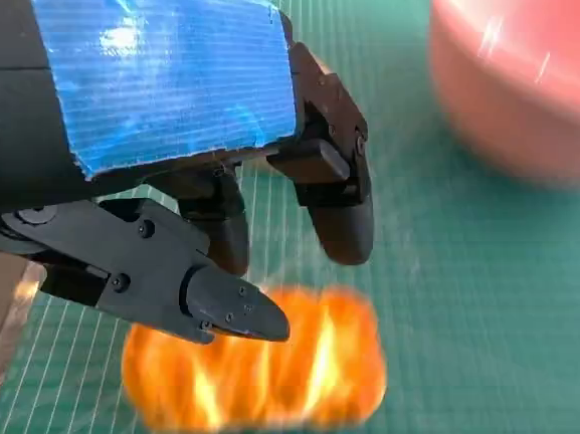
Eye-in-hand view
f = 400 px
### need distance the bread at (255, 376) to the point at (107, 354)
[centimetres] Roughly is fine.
9 centimetres

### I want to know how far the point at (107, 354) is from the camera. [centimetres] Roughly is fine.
20 centimetres

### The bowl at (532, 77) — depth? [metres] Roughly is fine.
0.17 metres

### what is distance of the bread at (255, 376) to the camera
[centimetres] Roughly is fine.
16 centimetres

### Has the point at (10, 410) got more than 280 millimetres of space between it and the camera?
No

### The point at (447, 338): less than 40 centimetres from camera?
Yes

